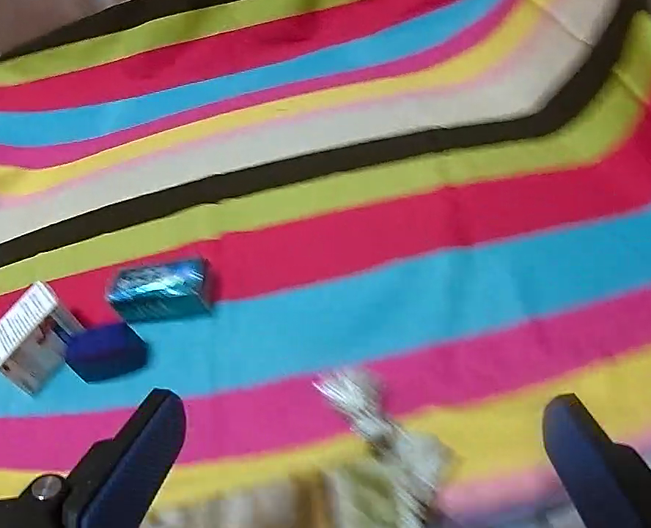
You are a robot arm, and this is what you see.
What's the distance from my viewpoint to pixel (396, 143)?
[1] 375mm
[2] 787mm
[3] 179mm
1
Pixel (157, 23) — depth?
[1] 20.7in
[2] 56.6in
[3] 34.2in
1
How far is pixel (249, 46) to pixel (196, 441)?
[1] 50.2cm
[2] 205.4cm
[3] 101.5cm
1
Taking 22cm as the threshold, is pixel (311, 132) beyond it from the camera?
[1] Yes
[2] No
1
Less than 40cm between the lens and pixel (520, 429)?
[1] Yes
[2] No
1
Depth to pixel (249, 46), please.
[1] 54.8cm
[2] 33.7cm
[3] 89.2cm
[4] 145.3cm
1
